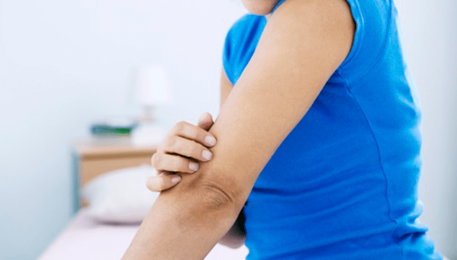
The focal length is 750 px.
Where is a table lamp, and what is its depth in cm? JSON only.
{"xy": [149, 101], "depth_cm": 391.3}
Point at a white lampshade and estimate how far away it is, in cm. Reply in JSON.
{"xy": [152, 86], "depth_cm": 392.3}
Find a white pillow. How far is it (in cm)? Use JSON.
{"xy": [120, 195], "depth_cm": 313.2}
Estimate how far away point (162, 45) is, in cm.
430.2
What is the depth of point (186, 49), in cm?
434.4
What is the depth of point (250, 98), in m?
1.505
